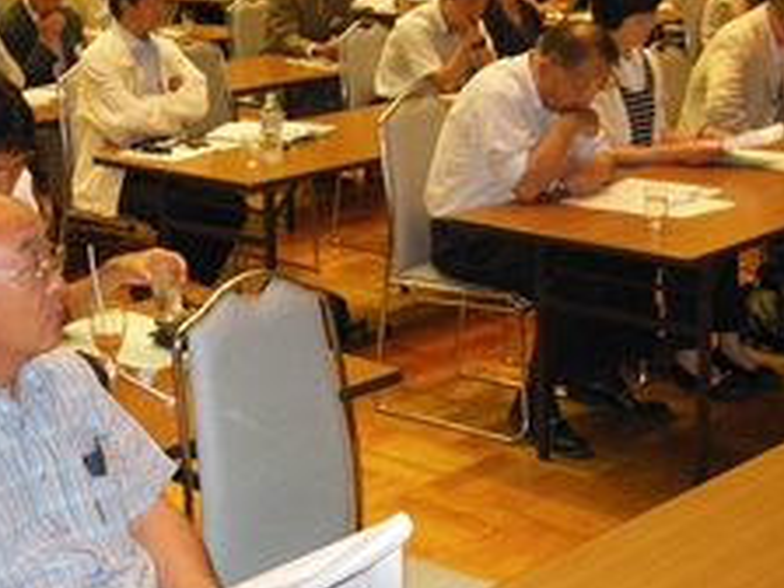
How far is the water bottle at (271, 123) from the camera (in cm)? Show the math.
Edges: (271, 91), (271, 163)
Physical size ~ 23.8 cm
Apparent size = 163 - 91 = 72 px
Focal length ~ 1760 px
Distance from the camera = focal length * physical size / apparent size = 1760 * 23.8 / 72 = 581.8 cm
